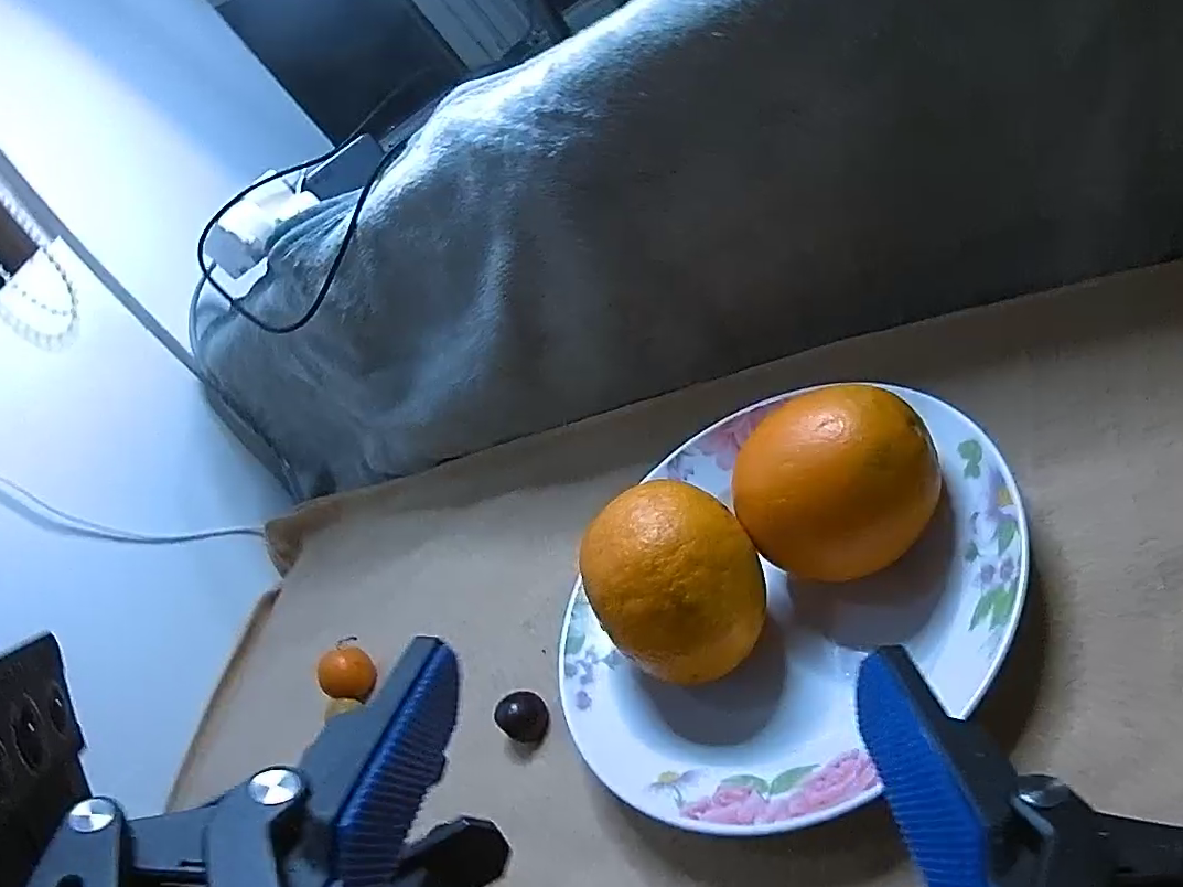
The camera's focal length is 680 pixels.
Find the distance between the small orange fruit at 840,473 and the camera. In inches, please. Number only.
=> 7.9
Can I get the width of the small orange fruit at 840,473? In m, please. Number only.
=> 0.066
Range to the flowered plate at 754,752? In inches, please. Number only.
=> 8.4
